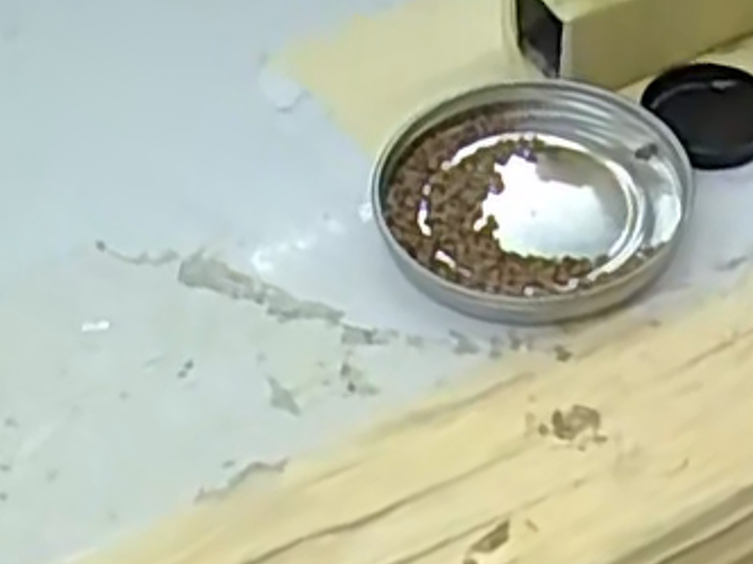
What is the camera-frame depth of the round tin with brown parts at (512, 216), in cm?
35.0
